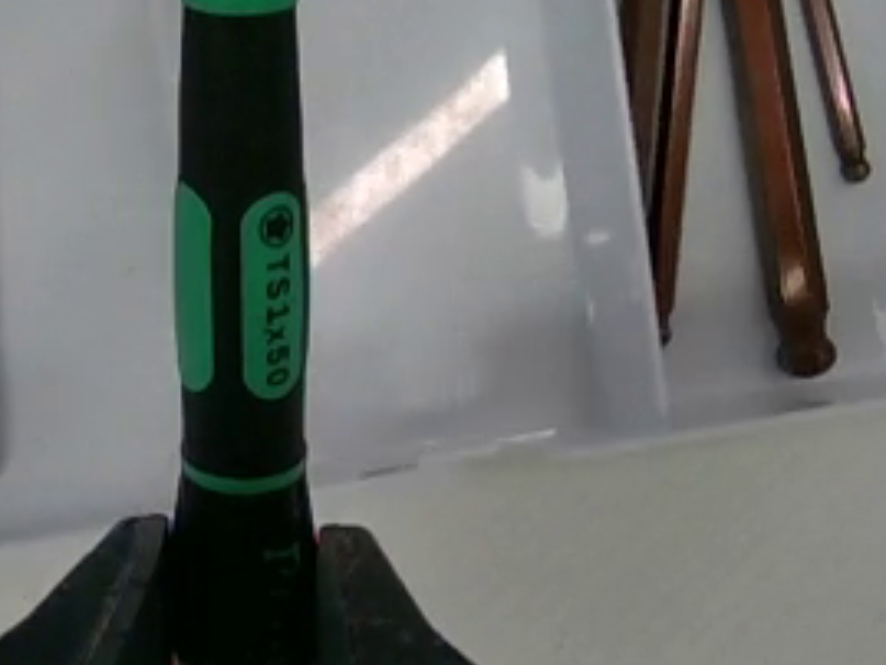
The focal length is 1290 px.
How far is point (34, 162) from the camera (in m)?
0.24
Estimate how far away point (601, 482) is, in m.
0.26
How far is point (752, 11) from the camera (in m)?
0.25
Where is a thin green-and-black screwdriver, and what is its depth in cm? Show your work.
Location: (245, 518)
Edge pixels: (176, 207), (307, 207)
Apparent size = 307 - 176 = 131 px
Real size ≈ 1.3 cm
Distance = focal length · real size / apparent size = 1290 · 1.3 / 131 = 12.8 cm
